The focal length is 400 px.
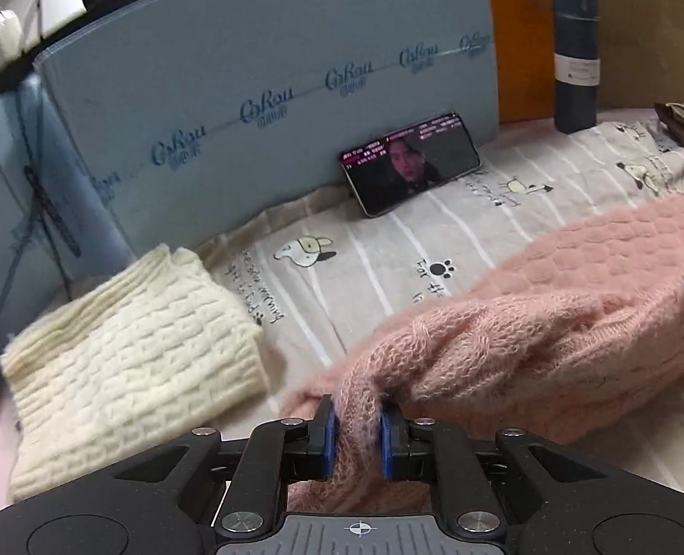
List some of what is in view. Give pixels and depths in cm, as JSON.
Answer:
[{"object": "blue foam board", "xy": [280, 68], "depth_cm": 32.9}, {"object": "printed grey sheet", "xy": [388, 257], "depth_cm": 34.1}, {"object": "folded cream knit", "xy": [134, 345], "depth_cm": 27.7}, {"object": "pink knitted sweater", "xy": [577, 311], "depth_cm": 12.8}, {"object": "dark bottle", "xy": [576, 58], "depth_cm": 40.4}, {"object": "phone", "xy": [410, 160], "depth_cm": 41.9}]

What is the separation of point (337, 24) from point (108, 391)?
36.7cm

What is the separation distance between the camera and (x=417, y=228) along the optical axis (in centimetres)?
36.3

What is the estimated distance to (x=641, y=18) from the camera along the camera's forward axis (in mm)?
422

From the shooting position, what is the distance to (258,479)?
0.07 metres

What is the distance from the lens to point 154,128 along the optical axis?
0.30 m

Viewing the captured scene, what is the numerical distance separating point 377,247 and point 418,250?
0.04 metres

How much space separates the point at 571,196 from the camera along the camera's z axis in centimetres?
34.9

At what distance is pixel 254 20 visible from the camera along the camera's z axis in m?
0.29

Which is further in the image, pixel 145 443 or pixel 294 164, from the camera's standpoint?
pixel 294 164

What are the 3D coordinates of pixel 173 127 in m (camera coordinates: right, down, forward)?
(-0.147, -0.131, 0.312)

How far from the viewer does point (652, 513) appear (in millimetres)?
47

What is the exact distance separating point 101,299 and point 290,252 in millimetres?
179

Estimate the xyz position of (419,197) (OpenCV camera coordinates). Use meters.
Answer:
(0.080, -0.084, 0.411)

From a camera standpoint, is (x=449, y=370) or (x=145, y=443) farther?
(x=145, y=443)

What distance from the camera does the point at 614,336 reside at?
124 mm

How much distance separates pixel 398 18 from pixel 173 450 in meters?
0.42

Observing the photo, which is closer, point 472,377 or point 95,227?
point 472,377
